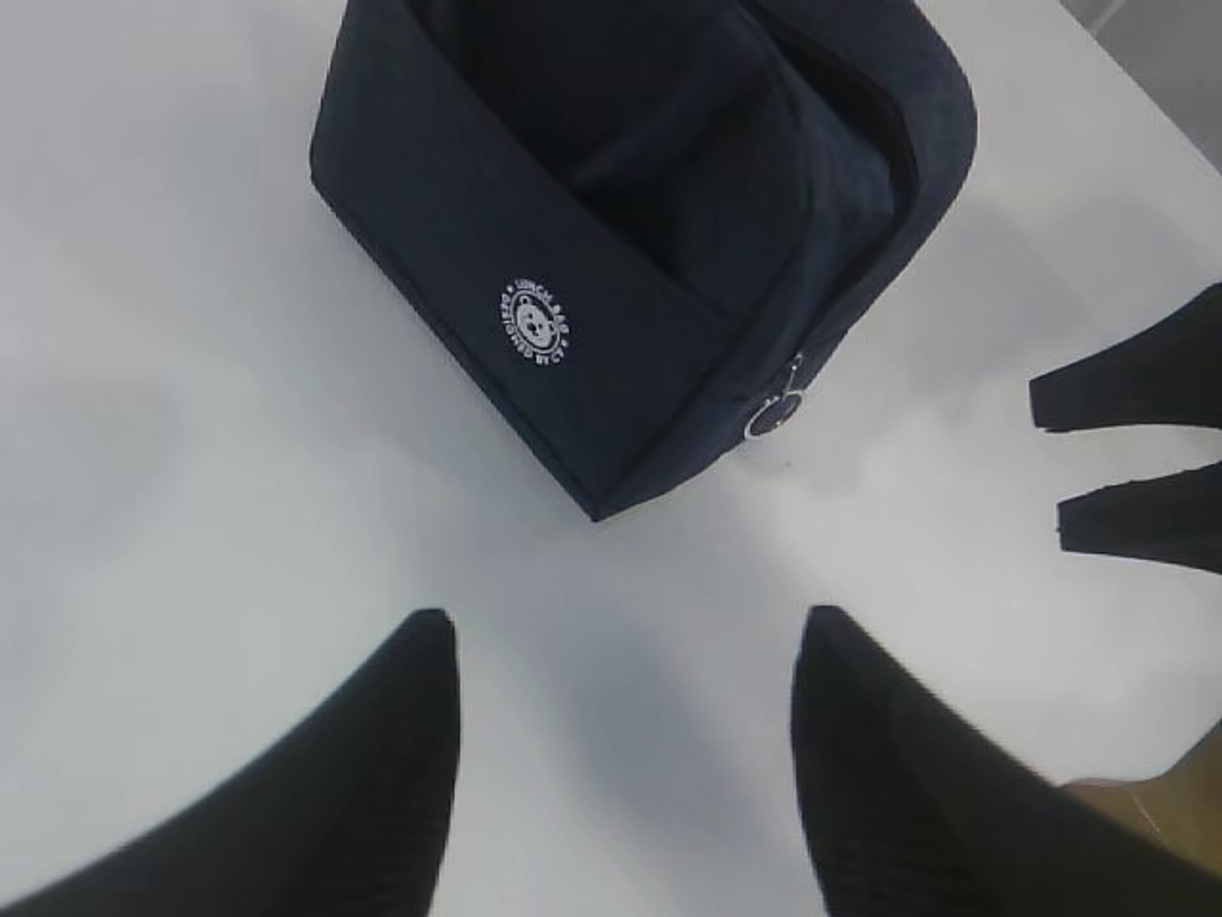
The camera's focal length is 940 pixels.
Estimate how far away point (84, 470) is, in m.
0.341
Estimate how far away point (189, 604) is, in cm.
33.0
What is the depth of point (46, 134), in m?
0.402
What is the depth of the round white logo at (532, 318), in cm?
34.4
